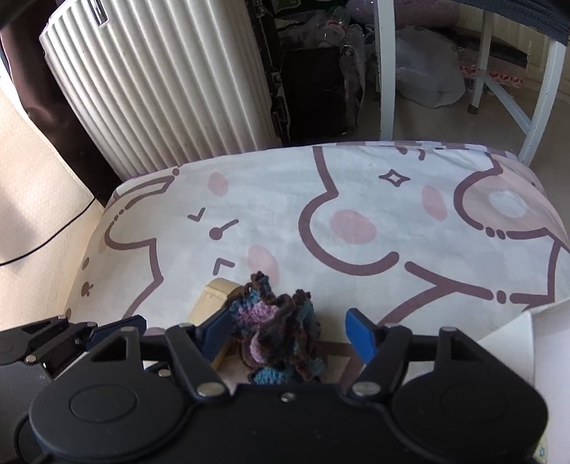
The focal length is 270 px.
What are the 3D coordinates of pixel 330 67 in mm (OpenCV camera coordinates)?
(79, -395, 485)

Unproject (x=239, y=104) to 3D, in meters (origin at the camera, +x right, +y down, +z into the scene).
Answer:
(-0.077, -0.197, 0.327)

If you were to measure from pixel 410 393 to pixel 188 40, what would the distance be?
395 mm

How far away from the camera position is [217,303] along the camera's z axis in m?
0.18

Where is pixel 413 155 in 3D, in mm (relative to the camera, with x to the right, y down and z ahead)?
(163, -124, 321)

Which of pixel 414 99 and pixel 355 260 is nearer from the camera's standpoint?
pixel 355 260

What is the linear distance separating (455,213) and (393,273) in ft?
0.41

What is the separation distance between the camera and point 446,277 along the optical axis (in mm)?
224

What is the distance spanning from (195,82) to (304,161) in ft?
0.63

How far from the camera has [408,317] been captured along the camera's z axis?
0.671 ft

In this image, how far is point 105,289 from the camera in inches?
9.83

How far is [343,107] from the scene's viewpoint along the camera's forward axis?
0.55 metres

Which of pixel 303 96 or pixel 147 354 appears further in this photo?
pixel 303 96

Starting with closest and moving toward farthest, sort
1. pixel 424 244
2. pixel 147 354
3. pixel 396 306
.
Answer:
pixel 147 354, pixel 396 306, pixel 424 244

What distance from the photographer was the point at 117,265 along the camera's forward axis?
0.886ft

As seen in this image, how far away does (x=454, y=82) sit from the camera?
0.65 meters

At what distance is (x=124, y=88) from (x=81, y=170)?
178 mm

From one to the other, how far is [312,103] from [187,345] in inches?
23.43

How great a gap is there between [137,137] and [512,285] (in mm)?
566

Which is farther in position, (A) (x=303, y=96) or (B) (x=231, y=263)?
(A) (x=303, y=96)

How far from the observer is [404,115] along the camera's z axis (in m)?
0.73

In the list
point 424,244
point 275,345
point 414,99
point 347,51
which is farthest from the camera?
point 414,99

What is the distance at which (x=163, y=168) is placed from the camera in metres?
0.41
